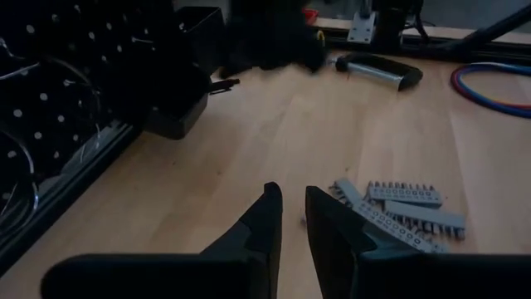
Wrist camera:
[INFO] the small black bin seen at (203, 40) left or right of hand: left
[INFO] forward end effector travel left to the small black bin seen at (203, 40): 316 millimeters
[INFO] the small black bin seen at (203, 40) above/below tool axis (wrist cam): up by 75 millimeters
